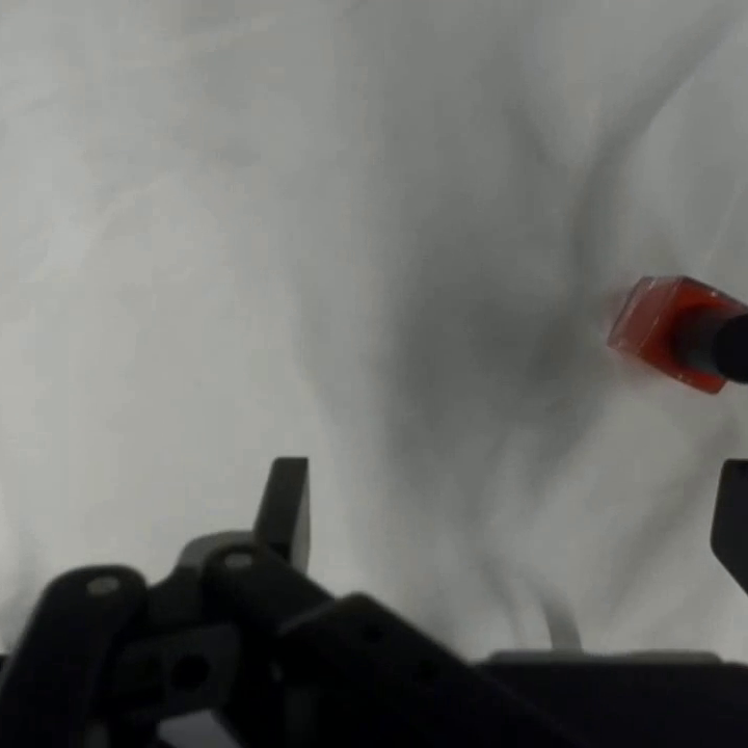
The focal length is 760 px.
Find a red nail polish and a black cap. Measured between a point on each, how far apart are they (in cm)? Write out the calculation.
Red nail polish: at (684, 328), depth ≈ 20.9 cm
Black cap: at (729, 344), depth ≈ 18.2 cm
Gap across the image ≈ 0.5 cm
Depth gap = 20.9 - 18.2 = 2.7 cm
Distance = √(gap across the image² + depth gap²) = √(0.5² + 2.7²) = 2.7 cm
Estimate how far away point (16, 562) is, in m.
0.291
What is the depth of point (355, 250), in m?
0.264
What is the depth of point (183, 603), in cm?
11.2
